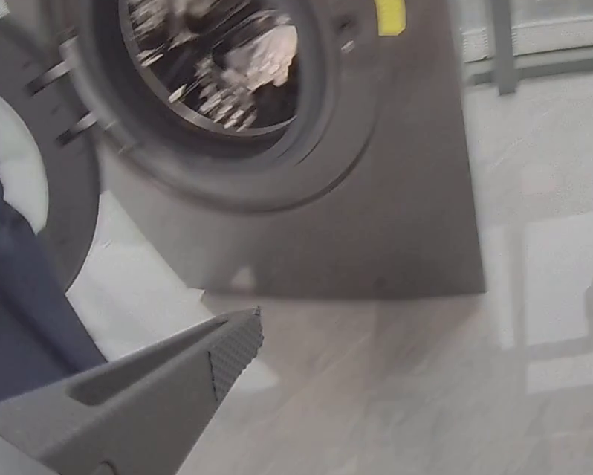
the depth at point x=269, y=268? About 67.4 centimeters
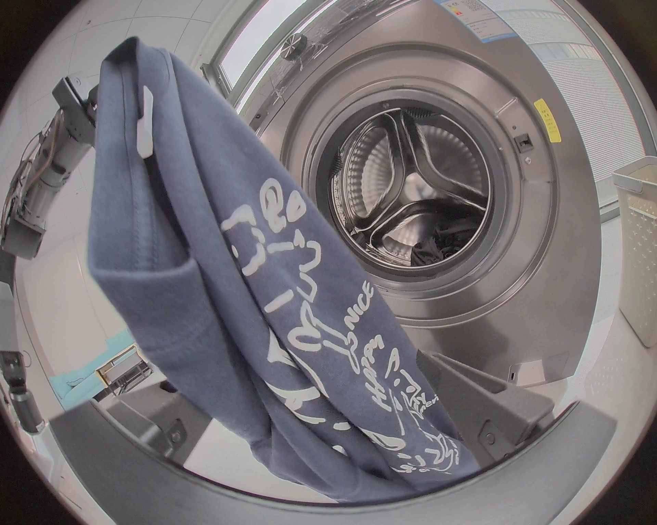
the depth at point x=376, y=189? About 51.9 centimeters
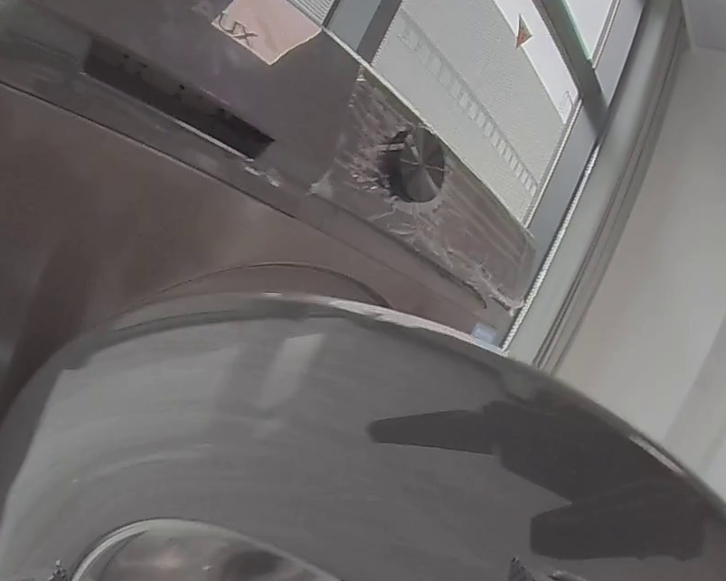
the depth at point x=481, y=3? About 146.6 centimeters
